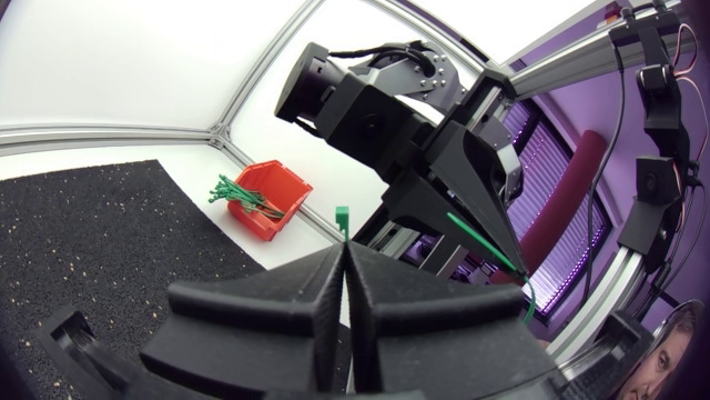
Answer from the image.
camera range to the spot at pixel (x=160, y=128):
0.549m
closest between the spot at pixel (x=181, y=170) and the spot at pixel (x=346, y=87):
the spot at pixel (x=346, y=87)
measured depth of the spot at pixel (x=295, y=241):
0.660m
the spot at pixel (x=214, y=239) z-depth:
0.428m
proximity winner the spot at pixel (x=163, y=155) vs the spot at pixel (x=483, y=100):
the spot at pixel (x=483, y=100)
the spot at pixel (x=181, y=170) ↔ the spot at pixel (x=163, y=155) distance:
0.074m
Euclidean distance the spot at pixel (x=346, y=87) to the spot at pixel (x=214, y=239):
0.416m
